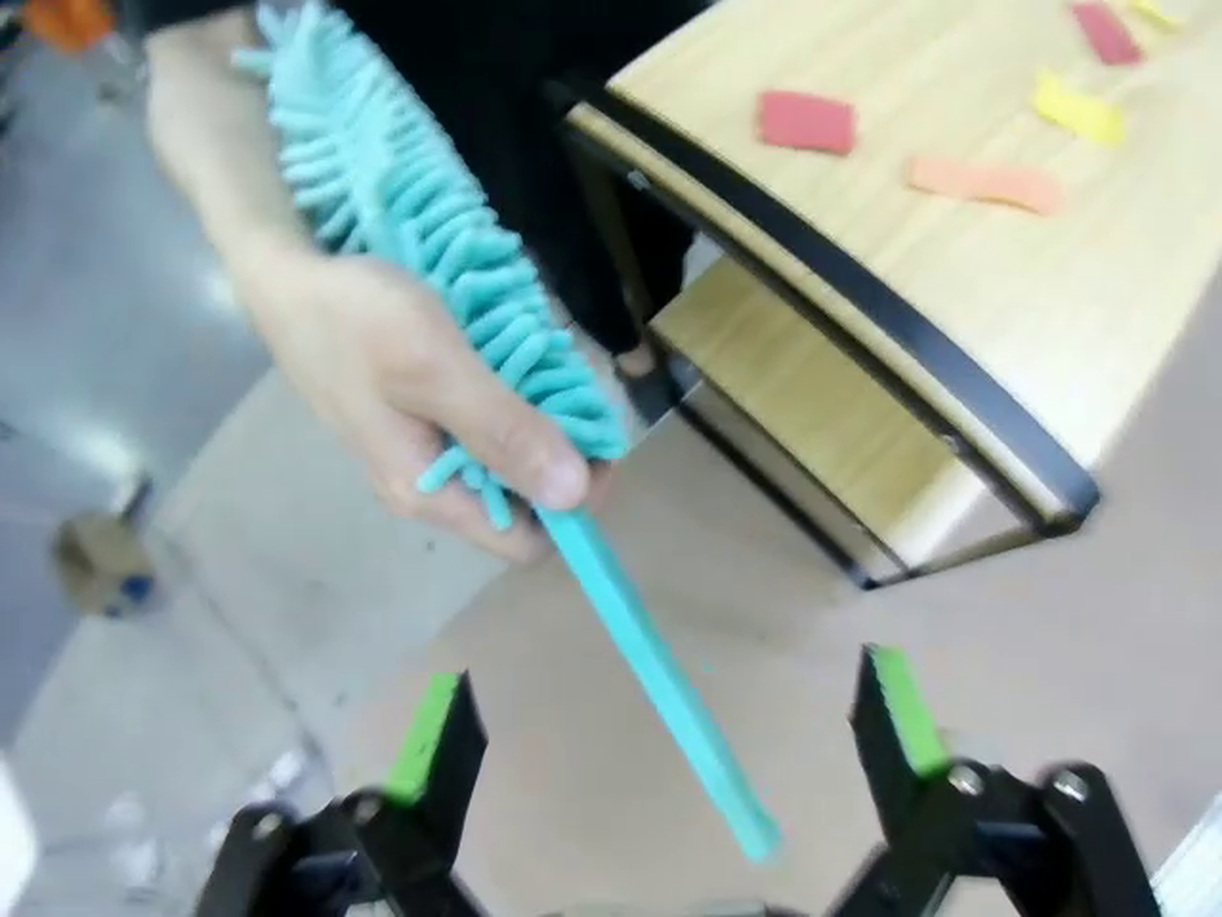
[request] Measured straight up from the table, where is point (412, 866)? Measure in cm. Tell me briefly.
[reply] Point (412, 866) is 9.6 cm above the table.
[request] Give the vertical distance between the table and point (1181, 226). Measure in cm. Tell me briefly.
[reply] Measured up from the table, point (1181, 226) is at 0.0 cm.
